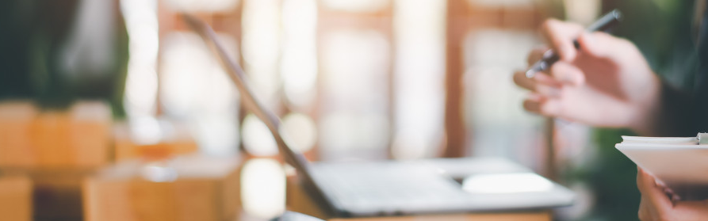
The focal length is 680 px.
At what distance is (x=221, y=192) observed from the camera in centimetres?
123

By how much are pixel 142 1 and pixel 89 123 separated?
31.4 inches

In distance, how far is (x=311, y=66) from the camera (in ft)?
7.39

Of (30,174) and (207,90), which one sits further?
(207,90)

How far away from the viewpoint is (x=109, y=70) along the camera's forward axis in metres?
1.90

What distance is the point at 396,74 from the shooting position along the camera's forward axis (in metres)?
2.31

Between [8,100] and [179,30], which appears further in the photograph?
[179,30]

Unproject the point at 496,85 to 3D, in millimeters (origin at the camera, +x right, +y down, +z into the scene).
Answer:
(507, -90, 2372)

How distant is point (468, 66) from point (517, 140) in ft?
1.10

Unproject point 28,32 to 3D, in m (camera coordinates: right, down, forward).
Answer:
(-0.86, -0.21, 1.90)

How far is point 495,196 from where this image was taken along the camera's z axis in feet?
2.37

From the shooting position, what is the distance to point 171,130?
160 cm

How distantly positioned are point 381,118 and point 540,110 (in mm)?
1635

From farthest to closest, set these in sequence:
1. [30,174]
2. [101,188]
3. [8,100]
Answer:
[8,100] → [30,174] → [101,188]

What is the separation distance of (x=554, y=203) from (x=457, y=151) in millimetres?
1643

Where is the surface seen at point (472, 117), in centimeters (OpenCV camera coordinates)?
(42, 3, 236)

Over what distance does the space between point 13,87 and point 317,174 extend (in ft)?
4.56

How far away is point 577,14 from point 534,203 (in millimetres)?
1302

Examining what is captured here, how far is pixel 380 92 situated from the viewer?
7.68ft

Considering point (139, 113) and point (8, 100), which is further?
point (139, 113)

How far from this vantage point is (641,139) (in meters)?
0.44

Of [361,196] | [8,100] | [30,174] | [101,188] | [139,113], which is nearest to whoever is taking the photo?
[361,196]

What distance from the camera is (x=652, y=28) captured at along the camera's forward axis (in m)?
1.58
